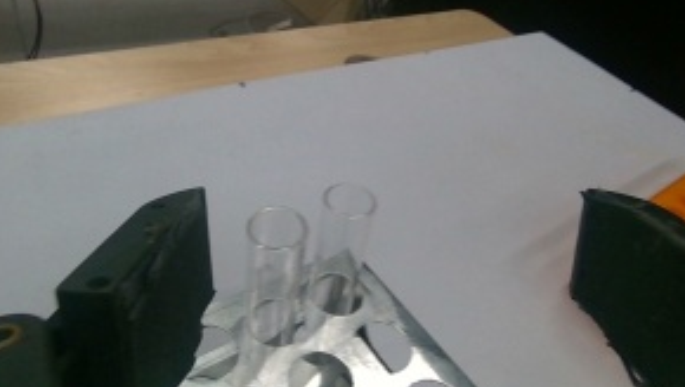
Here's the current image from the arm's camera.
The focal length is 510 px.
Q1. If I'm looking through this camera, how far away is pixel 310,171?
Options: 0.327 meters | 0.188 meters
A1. 0.327 meters

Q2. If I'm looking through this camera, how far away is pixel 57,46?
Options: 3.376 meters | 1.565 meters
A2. 1.565 meters

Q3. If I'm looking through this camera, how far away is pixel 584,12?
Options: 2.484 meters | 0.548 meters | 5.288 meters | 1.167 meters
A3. 1.167 meters

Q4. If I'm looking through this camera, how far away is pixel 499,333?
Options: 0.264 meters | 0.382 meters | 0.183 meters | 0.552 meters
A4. 0.264 meters

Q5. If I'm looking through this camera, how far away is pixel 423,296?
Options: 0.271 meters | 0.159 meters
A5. 0.271 meters

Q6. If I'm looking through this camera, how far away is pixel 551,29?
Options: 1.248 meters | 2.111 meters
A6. 1.248 meters

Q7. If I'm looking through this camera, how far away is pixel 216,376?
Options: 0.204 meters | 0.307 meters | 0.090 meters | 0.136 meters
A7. 0.136 meters

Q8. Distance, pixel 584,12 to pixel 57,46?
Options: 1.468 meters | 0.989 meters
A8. 1.468 meters

